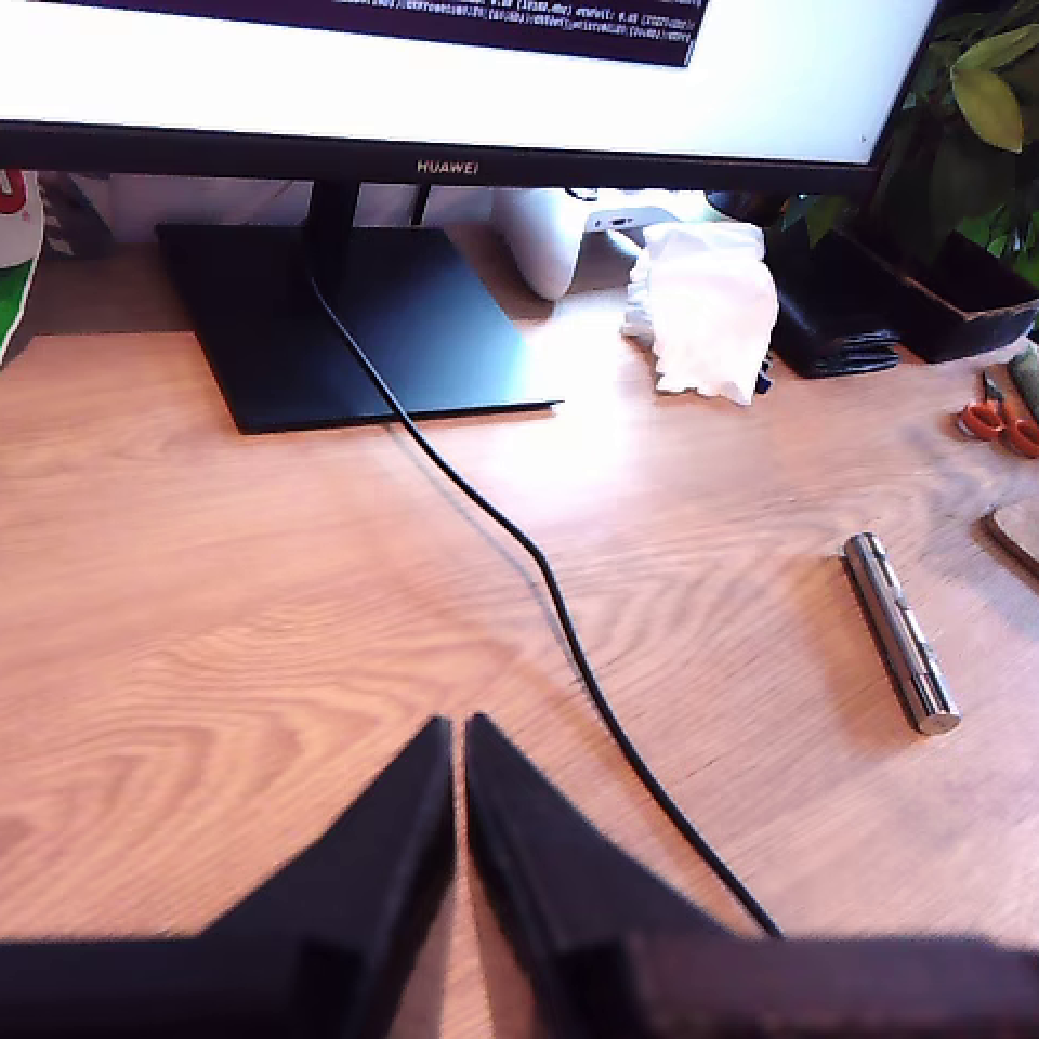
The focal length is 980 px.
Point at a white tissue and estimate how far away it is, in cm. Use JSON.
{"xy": [700, 297], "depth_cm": 59.2}
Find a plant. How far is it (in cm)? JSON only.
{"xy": [994, 130], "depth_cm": 56.9}
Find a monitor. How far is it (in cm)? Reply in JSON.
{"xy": [747, 96], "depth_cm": 49.4}
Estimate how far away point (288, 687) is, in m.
0.365
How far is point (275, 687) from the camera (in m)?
0.364
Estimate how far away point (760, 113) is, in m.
0.504
